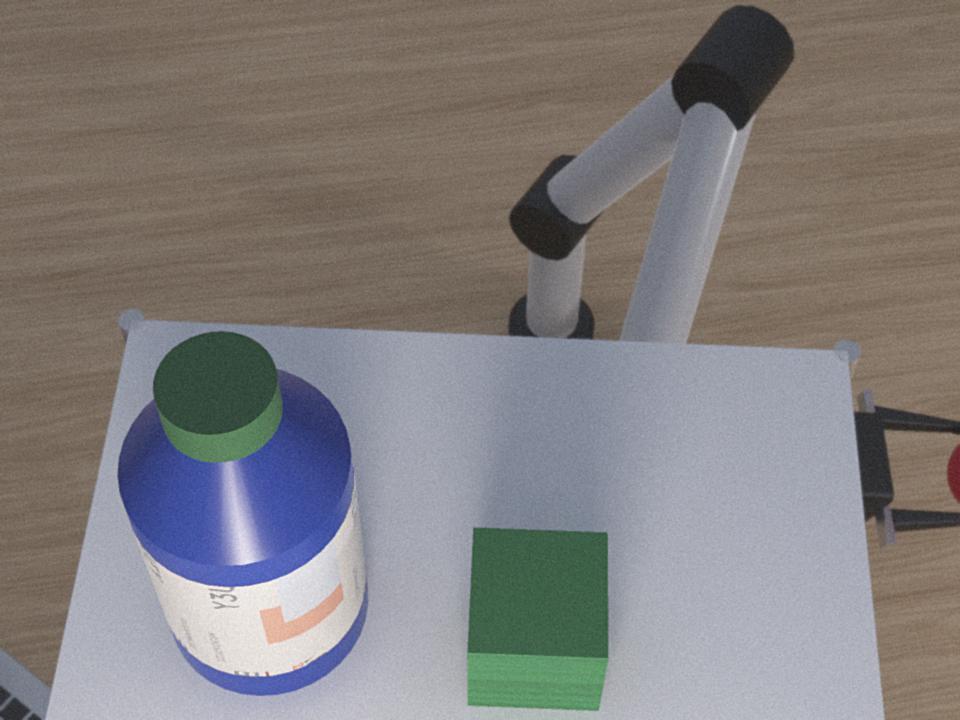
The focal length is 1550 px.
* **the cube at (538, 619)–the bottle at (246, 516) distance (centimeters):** 9.4
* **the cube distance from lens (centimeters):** 43.2
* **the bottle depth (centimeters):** 38.5
